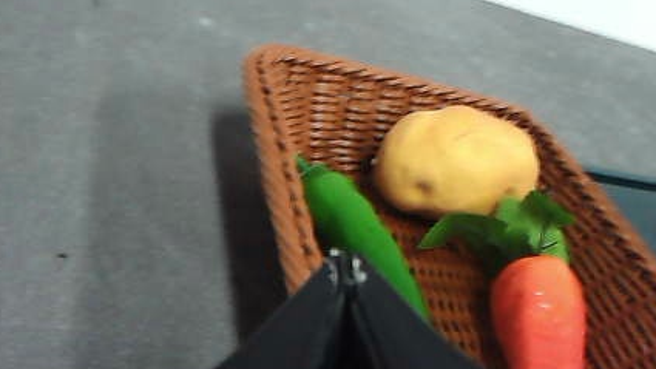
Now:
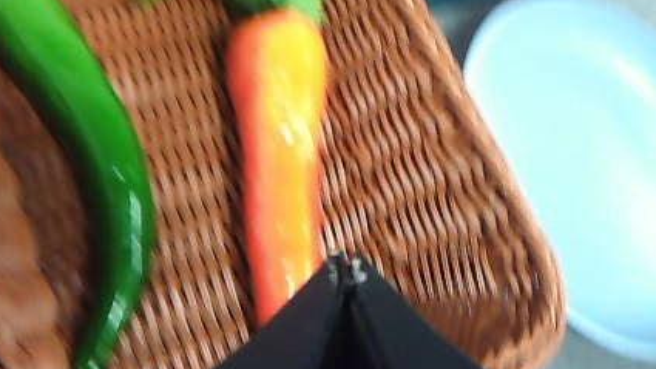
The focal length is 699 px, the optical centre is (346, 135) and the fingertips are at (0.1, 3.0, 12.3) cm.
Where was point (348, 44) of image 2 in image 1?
[595, 307]
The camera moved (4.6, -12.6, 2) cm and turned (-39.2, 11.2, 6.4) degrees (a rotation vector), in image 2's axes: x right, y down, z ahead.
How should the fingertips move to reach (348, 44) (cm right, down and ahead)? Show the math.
Match in image 1: (595, 307)
Lens distortion: small
With the camera's turn undone = (595, 307) rotated by (39.2, -11.2, -6.4) degrees = (448, -217)
Parallax in y = -217 - 44 = -261 px
Pixels from centre = -217 - 135 = -352 px
Depth = (focal length * move down - pixels from centre * move ahead) / parallax = (699 * (-12.6) - (-352) * 2) / (-261) = (-8807.4 - (-704)) / (-261) = -8103.4 / (-261) = 31.0 cm
Right of the camera = (x - centre x) * depth / focal length = (348 - 346) * 31.0 / 699 = 0.1 cm
Down from the camera = (y - centre y) * depth / focal length = (44 - 135) * 31.0 / 699 = -4.0 cm
From the fingertips = (right, down, depth) - fingertips = (0.1, -4.0, 31.0) - (0.1, 3.0, 12.3) = (0.0, -7.0, 18.7) cm
If I closed now, would that point be between the fingertips? no
